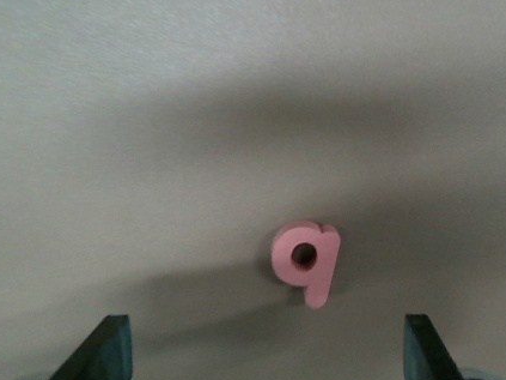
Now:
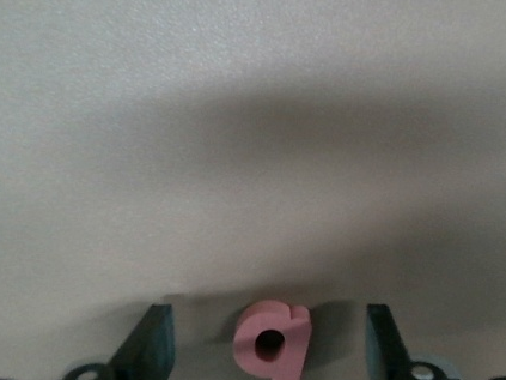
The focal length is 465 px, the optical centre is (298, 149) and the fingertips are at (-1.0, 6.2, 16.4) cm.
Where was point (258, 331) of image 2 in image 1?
[294, 244]
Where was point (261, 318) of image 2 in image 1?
[296, 232]
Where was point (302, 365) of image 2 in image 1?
[331, 274]
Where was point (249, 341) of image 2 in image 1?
[286, 253]
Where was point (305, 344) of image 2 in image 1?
[334, 255]
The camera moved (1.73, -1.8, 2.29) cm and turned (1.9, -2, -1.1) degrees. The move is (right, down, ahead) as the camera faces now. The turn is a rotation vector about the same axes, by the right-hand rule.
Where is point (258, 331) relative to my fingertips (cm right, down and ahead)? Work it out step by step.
Match in image 1: (294, 244)
Lens distortion: small
Corrected for the turn = (294, 244) rotated by (-1.9, 2, 1.1) degrees = (308, 260)
Disparity in y = 260 − 331 = -71 px
Pixels from centre = 260 − 149 = 111 px
Depth = (focal length × move down − pixels from centre × move ahead) / disparity = (465 × (-1.8) − 111 × 2.29) / (-71) = (-837 − 254.19) / (-71) = -1091.19 / (-71) = 15.4 cm
Right of the camera = (x − centre x) × depth / focal length = (258 − 298) × 15.4 / 465 = -1.3 cm
Down from the camera = (y − centre y) × depth / focal length = (331 − 149) × 15.4 / 465 = 6.0 cm
Offset = (right, down, depth) − fingertips = (-1.3, 6.0, 15.4) − (-1.0, 6.2, 16.4) = (-0.3, -0.2, -1.0) cm
Between the fingers? yes
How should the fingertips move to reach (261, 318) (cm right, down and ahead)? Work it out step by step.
Match in image 1: (296, 232)
Lens distortion: small
Corrected for the turn = (296, 232) rotated by (-1.9, 2, 1.1) degrees = (311, 248)
Disparity in y = 248 − 318 = -70 px
Pixels from centre = 248 − 149 = 99 px
Depth = (focal length × move down − pixels from centre × move ahead) / disparity = (465 × (-1.8) − 99 × 2.29) / (-70) = (-837 − 226.71) / (-70) = -1063.71 / (-70) = 15.2 cm
Right of the camera = (x − centre x) × depth / focal length = (261 − 298) × 15.2 / 465 = -1.2 cm
Down from the camera = (y − centre y) × depth / focal length = (318 − 149) × 15.2 / 465 = 5.5 cm
Offset = (right, down, depth) − fingertips = (-1.2, 5.5, 15.2) − (-1.0, 6.2, 16.4) = (-0.2, -0.7, -1.2) cm
Between the fingers? yes
